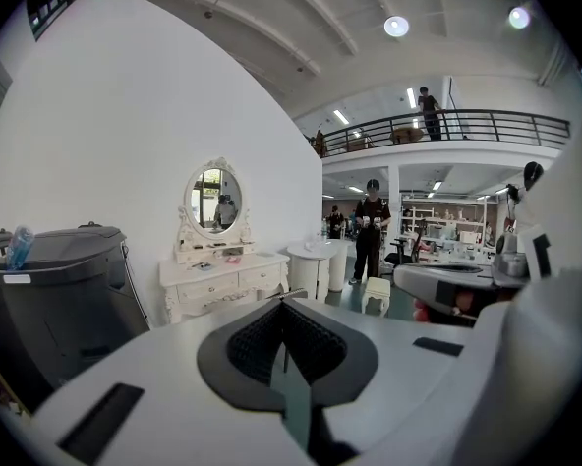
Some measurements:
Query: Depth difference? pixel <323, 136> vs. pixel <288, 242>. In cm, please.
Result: Roughly 229 centimeters farther from the camera.
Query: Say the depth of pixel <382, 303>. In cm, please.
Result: Close to 162 centimeters.
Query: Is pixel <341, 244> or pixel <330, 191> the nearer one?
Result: Going with pixel <341, 244>.
